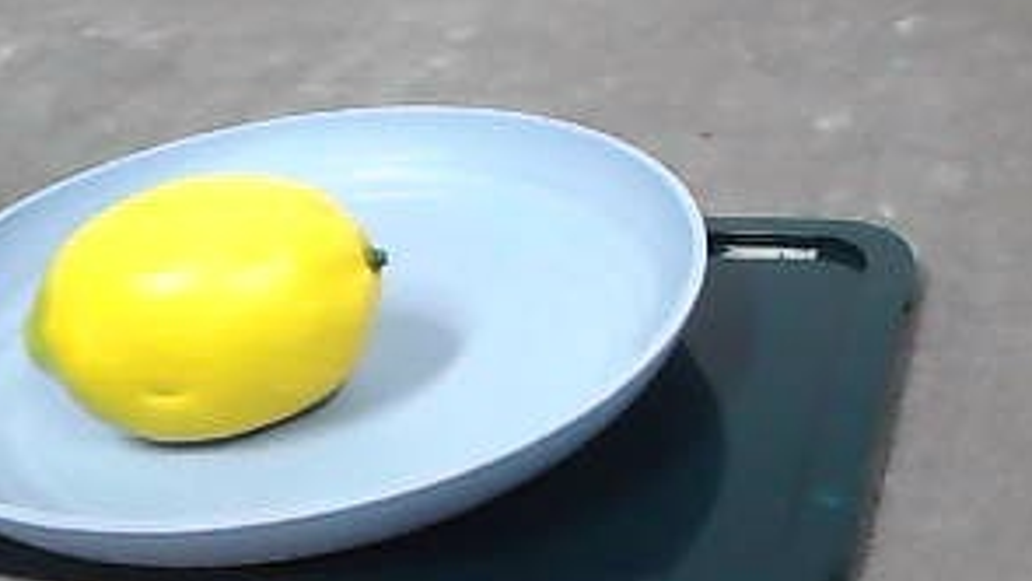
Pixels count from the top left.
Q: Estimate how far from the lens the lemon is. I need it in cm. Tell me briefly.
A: Looking through the camera, the lemon is about 33.6 cm away.
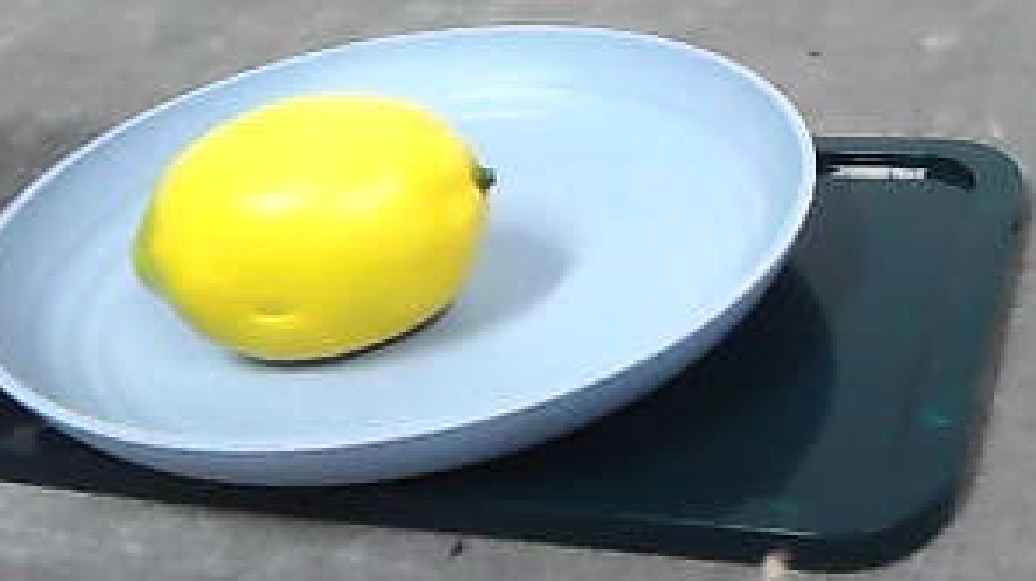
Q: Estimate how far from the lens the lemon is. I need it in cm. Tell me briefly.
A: Looking through the camera, the lemon is about 33.6 cm away.
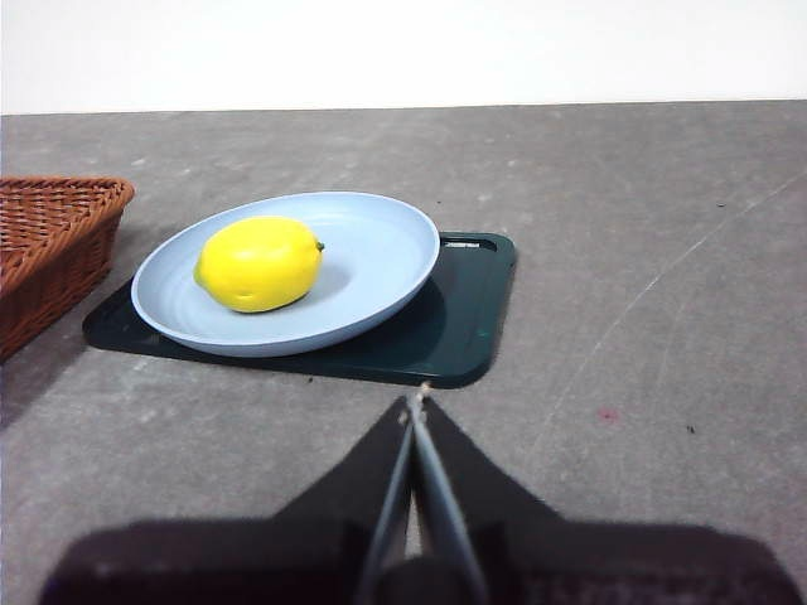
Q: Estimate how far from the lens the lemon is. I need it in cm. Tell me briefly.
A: Looking through the camera, the lemon is about 33.7 cm away.
